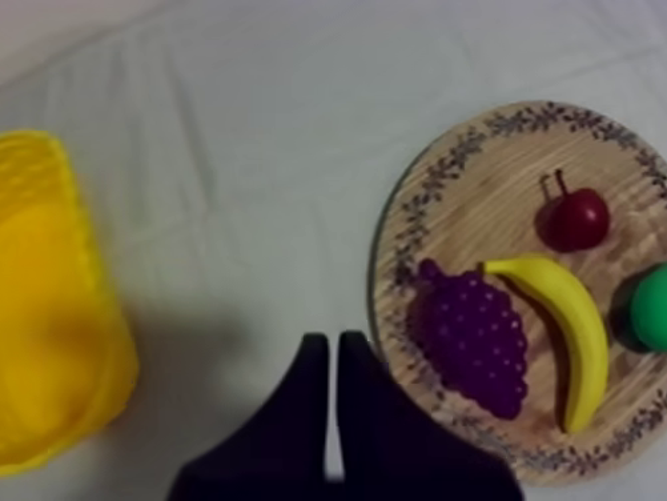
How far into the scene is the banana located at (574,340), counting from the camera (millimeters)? 362 mm
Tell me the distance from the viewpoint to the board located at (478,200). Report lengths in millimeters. 412 mm
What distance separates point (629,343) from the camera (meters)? 0.389 m
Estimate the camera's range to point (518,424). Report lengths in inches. 14.7 in
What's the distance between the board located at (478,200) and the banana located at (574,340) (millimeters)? 138 mm
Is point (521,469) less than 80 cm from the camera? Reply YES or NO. YES
